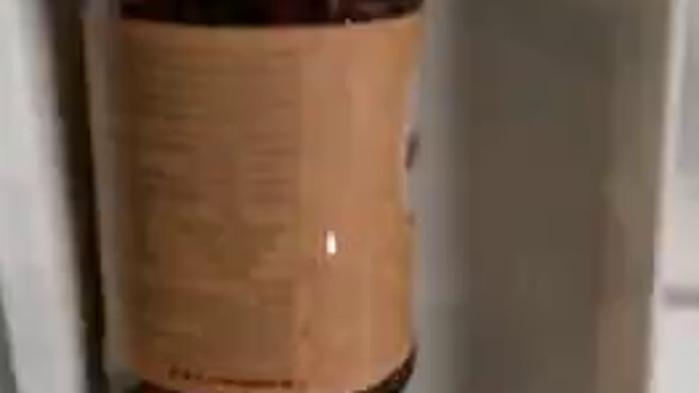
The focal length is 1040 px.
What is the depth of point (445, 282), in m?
0.17
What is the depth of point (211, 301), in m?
0.13
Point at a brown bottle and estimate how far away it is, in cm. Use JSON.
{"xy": [251, 35], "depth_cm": 11.4}
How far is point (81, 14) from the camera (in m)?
0.13
